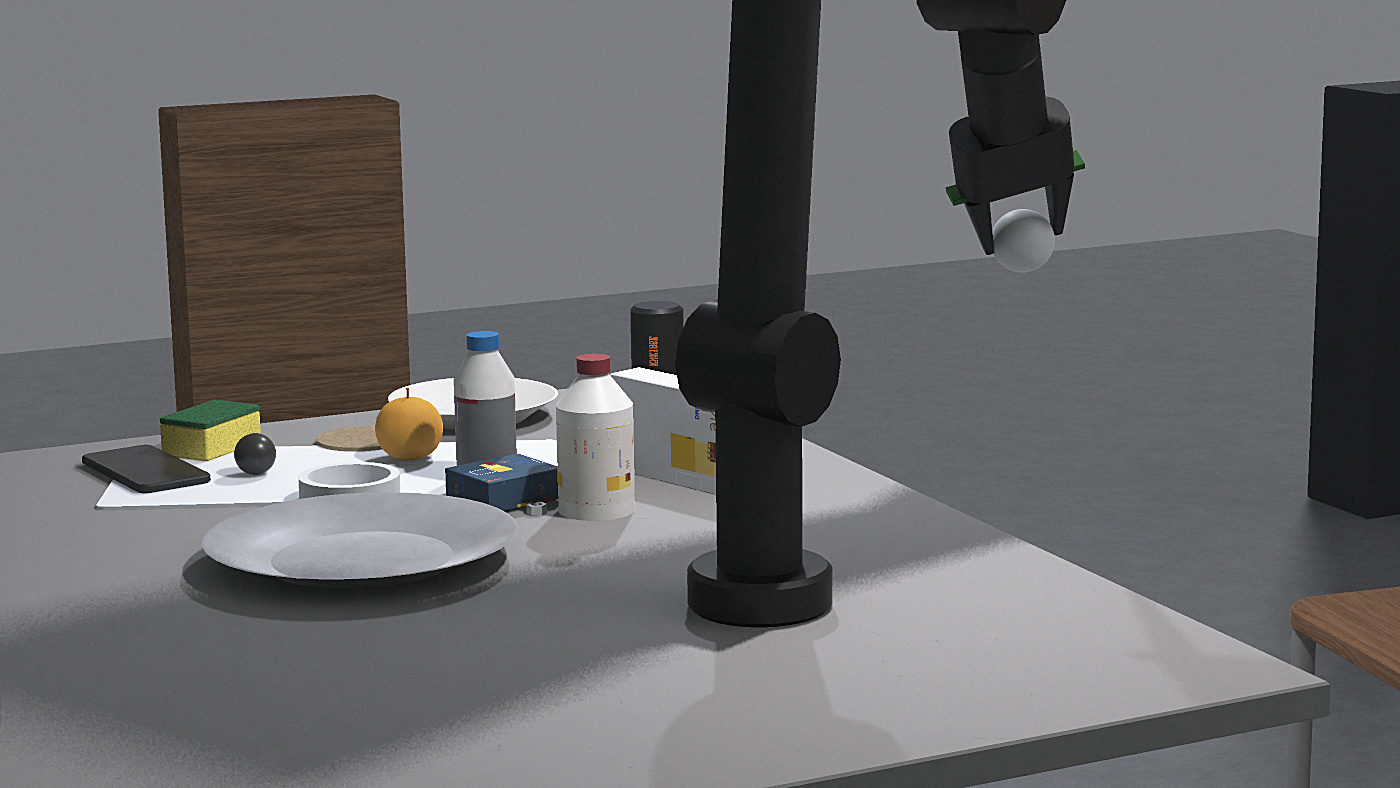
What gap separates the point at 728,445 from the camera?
196.4cm

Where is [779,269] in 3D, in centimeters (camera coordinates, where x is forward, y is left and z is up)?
(193.0, -6.0, 9.4)

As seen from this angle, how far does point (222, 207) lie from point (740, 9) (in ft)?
11.02

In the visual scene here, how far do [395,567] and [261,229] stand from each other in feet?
10.33

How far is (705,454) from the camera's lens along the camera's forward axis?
2.35 meters

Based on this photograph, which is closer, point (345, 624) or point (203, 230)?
point (345, 624)

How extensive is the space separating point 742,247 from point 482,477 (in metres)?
0.47

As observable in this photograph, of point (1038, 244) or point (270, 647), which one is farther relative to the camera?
point (1038, 244)

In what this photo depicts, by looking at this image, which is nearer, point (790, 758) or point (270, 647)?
point (790, 758)

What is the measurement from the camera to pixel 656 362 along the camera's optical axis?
253.0 centimetres

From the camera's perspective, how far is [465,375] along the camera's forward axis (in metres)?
2.36

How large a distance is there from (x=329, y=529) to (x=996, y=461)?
3.42 meters

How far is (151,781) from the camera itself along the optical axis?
166.7 centimetres

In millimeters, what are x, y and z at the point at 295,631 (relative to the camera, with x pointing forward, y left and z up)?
(1970, 313, -184)

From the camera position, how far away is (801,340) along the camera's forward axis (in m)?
1.93

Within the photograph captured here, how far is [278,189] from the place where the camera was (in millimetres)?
5164

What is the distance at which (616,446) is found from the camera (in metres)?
2.26
